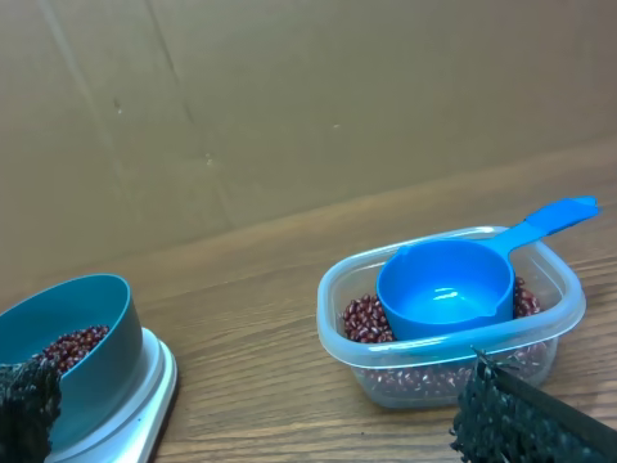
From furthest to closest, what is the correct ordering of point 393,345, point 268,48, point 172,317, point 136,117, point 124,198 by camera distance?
point 124,198, point 136,117, point 268,48, point 172,317, point 393,345

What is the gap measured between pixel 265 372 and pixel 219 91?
0.384 meters

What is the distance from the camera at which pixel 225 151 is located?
59.9cm

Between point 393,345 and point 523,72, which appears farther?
point 523,72

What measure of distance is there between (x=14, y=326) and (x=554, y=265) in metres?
0.441

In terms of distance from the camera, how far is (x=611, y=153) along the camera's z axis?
545 millimetres

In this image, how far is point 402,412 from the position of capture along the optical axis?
294 millimetres

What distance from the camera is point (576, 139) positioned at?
0.595 metres

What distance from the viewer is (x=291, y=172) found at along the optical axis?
24.18 inches

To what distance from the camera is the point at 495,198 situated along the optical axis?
52.0 cm

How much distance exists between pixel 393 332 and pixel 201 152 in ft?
1.371

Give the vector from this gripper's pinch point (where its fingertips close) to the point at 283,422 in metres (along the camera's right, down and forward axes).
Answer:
(-0.009, 0.107, 0.215)

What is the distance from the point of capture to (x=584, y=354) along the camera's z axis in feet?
0.991

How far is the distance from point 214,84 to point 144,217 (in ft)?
0.789

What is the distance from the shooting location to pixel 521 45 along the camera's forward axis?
543 mm

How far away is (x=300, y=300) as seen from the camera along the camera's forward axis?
439 mm

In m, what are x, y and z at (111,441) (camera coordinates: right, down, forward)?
(-0.148, 0.158, 0.297)

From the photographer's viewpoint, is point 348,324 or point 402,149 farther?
point 402,149

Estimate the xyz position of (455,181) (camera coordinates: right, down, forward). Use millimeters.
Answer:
(197, -67, 588)

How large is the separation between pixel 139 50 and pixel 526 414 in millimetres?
599

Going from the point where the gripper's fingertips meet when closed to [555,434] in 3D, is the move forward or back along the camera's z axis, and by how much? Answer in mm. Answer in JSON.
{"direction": "back", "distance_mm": 22}

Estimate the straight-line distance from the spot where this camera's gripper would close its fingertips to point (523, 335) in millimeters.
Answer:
197

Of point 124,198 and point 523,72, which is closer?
point 523,72

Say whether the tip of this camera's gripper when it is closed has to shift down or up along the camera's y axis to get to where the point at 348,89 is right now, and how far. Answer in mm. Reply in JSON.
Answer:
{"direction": "up", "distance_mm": 224}

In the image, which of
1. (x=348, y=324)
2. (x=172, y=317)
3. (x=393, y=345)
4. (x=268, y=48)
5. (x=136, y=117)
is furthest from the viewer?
(x=136, y=117)

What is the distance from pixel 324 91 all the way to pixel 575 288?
403 mm

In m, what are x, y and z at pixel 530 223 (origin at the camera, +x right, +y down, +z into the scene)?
(0.157, -0.006, 0.314)
